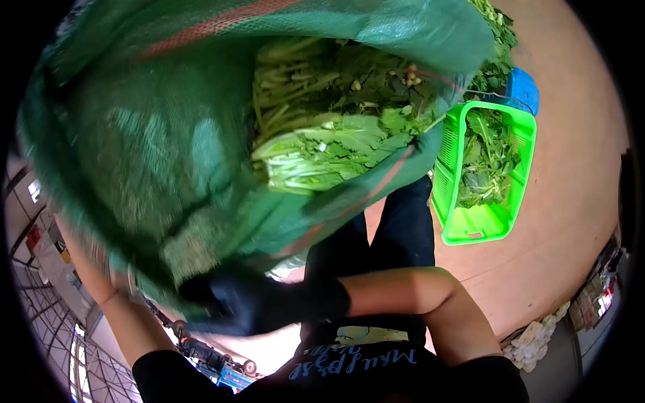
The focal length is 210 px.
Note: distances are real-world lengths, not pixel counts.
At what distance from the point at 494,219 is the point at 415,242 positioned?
0.852 meters

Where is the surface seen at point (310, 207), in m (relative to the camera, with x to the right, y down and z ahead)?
(-0.013, 0.008, 0.282)

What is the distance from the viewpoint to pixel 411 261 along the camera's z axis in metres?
0.488

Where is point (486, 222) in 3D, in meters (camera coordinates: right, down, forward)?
(0.988, 0.125, 0.927)

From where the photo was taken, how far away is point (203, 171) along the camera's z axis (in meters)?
0.211

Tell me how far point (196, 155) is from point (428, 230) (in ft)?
2.103

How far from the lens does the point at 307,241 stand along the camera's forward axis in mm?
297

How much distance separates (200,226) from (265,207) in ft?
0.678

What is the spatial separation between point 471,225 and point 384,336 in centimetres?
101.7

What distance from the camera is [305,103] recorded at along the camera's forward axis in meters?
0.417

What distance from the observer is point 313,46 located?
317mm

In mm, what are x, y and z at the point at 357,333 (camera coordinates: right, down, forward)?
(66, 236, 310)

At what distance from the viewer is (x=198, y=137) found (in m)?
0.201

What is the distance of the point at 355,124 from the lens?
1.519 ft

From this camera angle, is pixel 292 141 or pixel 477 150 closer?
pixel 292 141

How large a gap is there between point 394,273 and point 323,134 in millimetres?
341

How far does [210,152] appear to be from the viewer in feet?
0.702

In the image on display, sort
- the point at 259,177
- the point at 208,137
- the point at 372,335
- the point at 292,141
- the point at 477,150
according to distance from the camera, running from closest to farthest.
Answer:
the point at 208,137 → the point at 372,335 → the point at 292,141 → the point at 259,177 → the point at 477,150

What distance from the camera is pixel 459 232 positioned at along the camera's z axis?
0.937 meters

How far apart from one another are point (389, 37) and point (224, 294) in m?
0.318

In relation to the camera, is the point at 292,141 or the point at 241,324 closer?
the point at 241,324

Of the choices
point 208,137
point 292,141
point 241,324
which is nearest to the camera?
point 241,324

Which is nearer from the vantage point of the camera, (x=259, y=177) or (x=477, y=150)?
(x=259, y=177)
